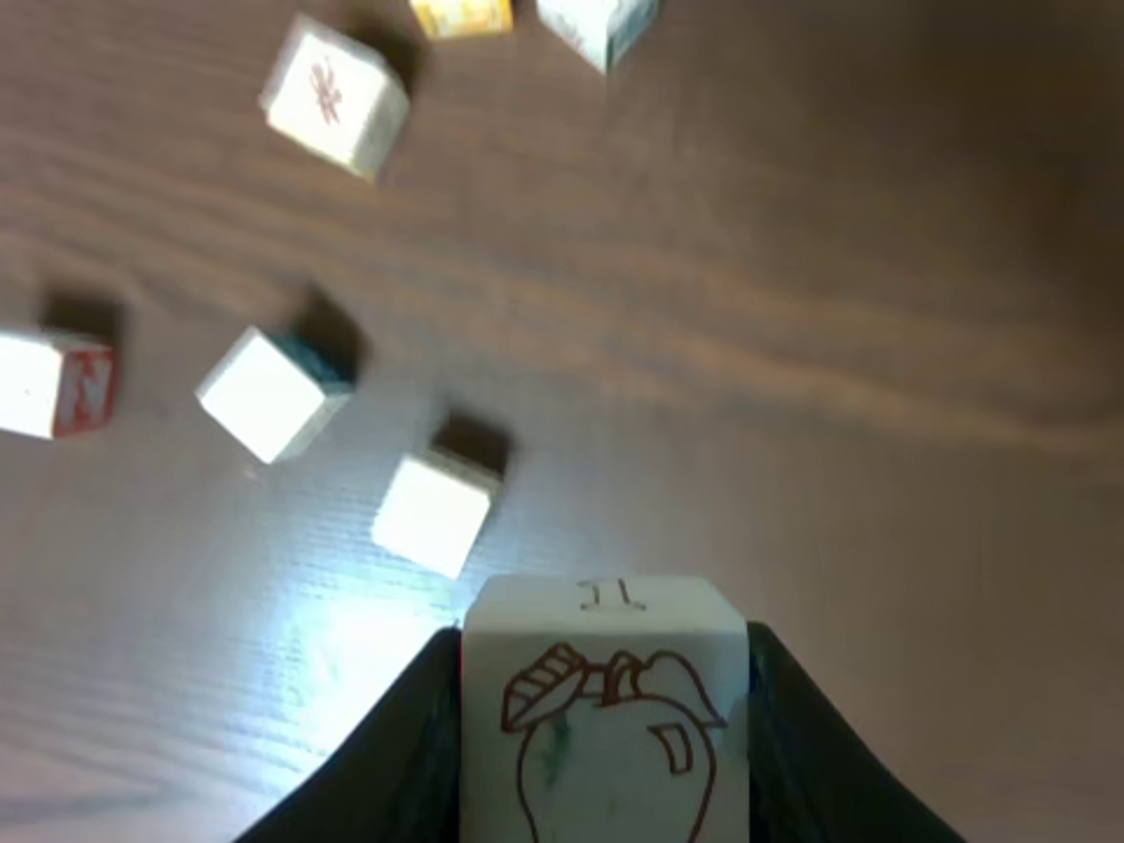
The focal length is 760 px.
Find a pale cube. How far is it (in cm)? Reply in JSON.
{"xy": [607, 659], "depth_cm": 8.0}
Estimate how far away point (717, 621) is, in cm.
8.4
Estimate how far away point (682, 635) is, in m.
0.081
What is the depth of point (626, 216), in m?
0.264
